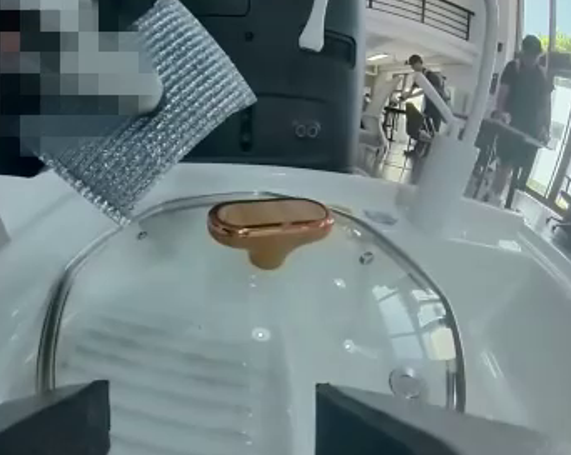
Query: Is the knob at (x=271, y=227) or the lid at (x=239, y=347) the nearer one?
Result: The knob.
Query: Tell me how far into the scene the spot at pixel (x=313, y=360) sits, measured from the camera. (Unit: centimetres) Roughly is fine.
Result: Roughly 17 centimetres.
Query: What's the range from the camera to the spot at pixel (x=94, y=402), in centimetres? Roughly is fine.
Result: Roughly 5 centimetres.
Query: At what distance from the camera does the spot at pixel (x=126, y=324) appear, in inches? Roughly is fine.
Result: Roughly 6 inches.
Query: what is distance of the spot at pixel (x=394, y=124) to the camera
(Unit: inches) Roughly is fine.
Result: Roughly 149 inches.
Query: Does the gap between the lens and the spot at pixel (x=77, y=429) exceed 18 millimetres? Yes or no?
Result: Yes.
